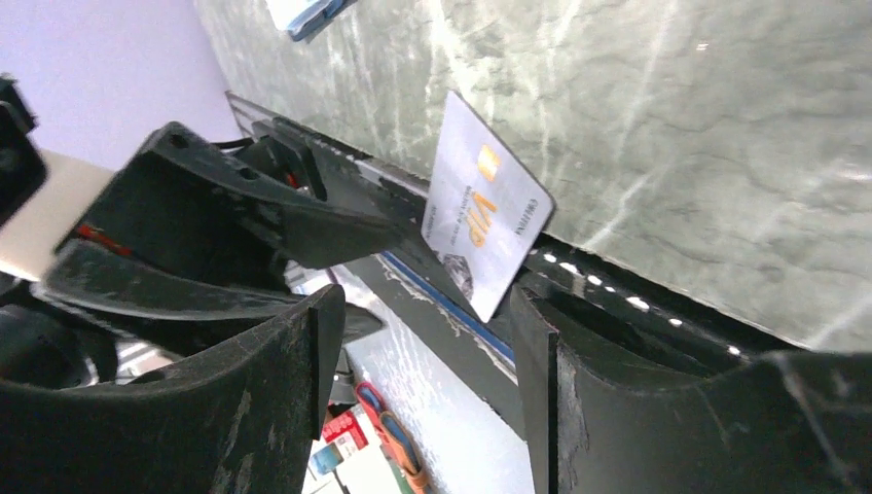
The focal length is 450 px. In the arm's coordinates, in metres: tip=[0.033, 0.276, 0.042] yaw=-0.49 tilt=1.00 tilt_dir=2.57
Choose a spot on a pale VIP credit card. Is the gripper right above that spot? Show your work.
Pale VIP credit card: at (488, 210)
Where the gripper would land: (503, 262)
Offset right in the image ≈ -0.011 m
Offset up in the image ≈ 0.016 m
Image right, in the arm's axes = (cos(yaw), sin(yaw)) = (cos(-0.49), sin(-0.49)) = (0.882, -0.471)
Image up, in the arm's axes = (-sin(yaw), cos(yaw)) = (0.471, 0.882)
Move = offset right * image right + offset up * image up = -0.011 * (0.882, -0.471) + 0.016 * (0.471, 0.882) = (-0.002, 0.019) m
Target = tip + move = (0.033, 0.276) + (-0.002, 0.019) = (0.031, 0.295) m
Distance to move = sqrt((-0.002)^2 + 0.019^2) = 0.019 m
Lined up (within 0.02 m)? 0.019 < 0.02, so yes
